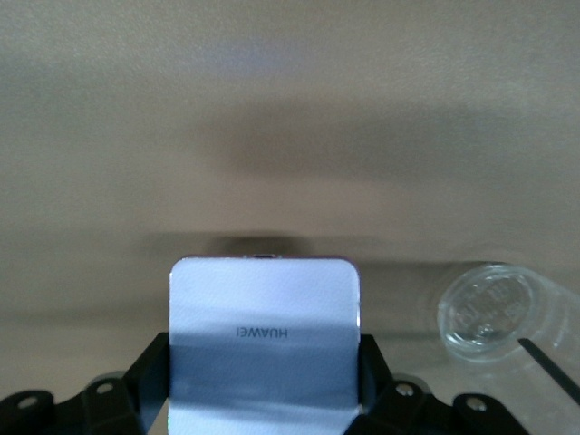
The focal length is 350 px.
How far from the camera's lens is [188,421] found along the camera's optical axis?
133 mm

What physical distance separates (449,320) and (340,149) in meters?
0.116

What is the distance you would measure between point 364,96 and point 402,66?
20mm

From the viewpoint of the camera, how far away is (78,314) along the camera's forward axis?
0.588 ft

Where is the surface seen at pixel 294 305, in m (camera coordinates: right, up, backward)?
(0.001, -0.033, -0.135)

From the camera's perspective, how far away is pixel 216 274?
13.7 cm

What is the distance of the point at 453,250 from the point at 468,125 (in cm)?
6.3

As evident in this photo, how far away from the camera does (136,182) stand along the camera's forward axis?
0.520ft

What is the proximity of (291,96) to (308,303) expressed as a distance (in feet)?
0.283

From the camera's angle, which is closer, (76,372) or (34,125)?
(34,125)

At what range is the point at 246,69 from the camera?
14.5 cm

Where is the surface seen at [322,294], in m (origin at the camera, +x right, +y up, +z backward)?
(0.011, -0.029, -0.135)

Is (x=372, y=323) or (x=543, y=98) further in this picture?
(x=372, y=323)

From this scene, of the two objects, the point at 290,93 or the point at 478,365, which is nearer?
the point at 290,93

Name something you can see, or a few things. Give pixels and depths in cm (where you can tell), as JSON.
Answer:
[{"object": "clear glass cup", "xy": [496, 311]}, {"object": "phone", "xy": [265, 341], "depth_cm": 13.4}]

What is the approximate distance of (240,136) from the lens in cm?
15.4

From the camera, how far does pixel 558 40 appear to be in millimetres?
148

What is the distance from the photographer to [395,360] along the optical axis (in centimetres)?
20.2
